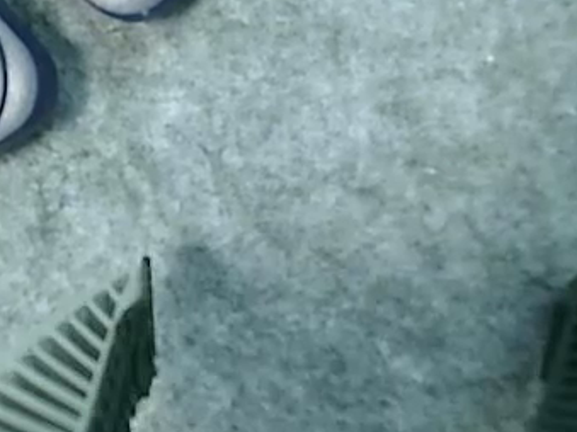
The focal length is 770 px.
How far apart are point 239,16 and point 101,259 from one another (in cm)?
4.4

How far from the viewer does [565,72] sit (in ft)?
0.365

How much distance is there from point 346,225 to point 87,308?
40 millimetres

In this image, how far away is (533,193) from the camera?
11.5 cm

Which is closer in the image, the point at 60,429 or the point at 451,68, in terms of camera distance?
the point at 60,429

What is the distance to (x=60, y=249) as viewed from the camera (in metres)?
0.121

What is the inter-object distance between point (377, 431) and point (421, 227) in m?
0.034

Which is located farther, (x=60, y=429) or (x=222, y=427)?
(x=222, y=427)

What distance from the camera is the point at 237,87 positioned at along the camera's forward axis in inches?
4.48

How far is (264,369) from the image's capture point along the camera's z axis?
12.4 centimetres

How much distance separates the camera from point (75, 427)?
8.5 centimetres

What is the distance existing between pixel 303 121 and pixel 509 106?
0.097ft

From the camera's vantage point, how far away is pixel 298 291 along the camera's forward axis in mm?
121

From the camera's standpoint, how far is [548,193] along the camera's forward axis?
115 mm

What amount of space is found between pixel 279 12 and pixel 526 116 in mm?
39

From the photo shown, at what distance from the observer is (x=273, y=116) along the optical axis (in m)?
0.114

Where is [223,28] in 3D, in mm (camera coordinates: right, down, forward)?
(-10, -28, 112)

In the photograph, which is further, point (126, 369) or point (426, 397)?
point (426, 397)

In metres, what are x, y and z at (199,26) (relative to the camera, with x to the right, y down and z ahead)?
(-0.013, -0.028, 0.112)

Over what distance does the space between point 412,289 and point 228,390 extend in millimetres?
33

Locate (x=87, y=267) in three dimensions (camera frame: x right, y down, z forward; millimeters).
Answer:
(-32, 8, 122)
